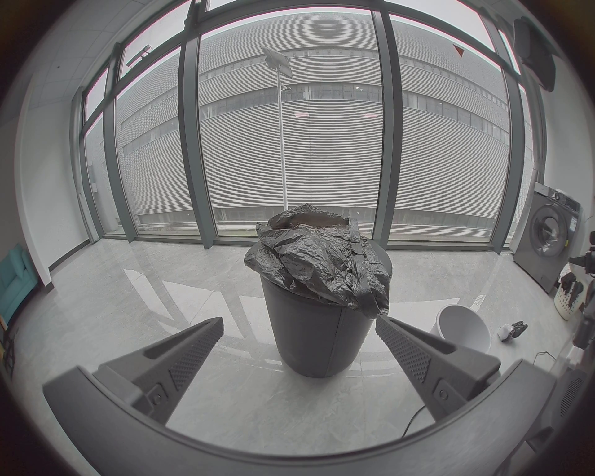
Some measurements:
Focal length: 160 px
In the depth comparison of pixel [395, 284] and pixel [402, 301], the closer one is pixel [402, 301].
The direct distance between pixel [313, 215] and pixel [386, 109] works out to 1012 mm.
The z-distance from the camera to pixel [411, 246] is 1151 mm.
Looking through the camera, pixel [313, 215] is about 464 mm away.
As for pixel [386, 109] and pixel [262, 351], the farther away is pixel [386, 109].
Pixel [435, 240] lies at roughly 1190 mm from the camera.
